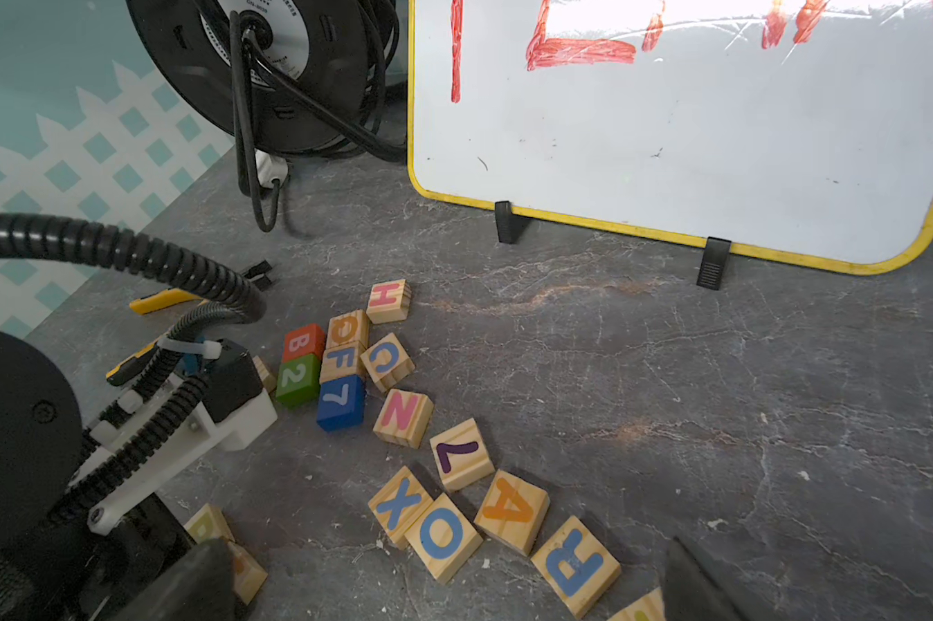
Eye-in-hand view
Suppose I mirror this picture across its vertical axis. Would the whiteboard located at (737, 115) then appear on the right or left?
left
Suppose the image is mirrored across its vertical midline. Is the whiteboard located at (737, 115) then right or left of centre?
left
